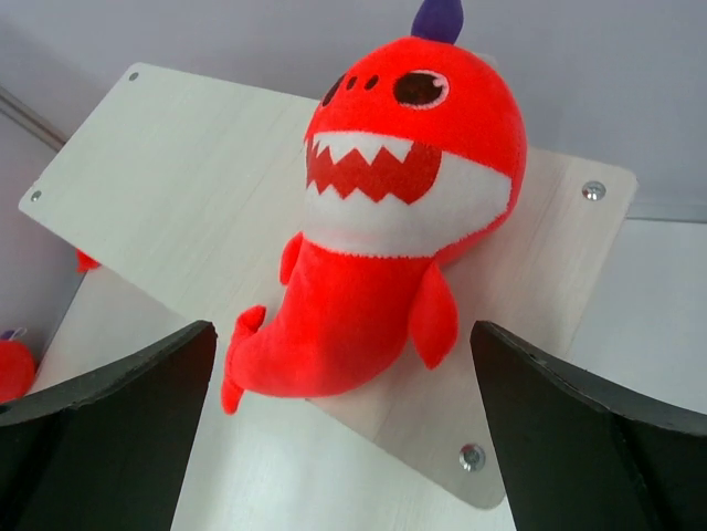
(1) Which one is farther, camera-wise: the shark seen at (387,211) or the spot at (428,435)?
[A] the spot at (428,435)
[B] the shark seen at (387,211)
Solution: A
(2) Depth comparison between the board seen at (167,188) and the spot at (430,305): which is farther?
[A] the board seen at (167,188)
[B] the spot at (430,305)
Solution: A
(3) Distance of the spot at (612,481) from the lens?
[A] 7.0 cm
[B] 4.8 cm
[C] 3.2 cm
[D] 2.2 cm
Solution: A
(4) Please report the distance between the lens and the spot at (50,303).
[A] 89.3 cm
[B] 170.8 cm
[C] 326.5 cm
[D] 624.5 cm
Solution: A
(5) Give me the range from the camera to the spot at (436,321).
[A] 6.5 cm
[B] 11.2 cm
[C] 32.4 cm
[D] 19.0 cm
Solution: D
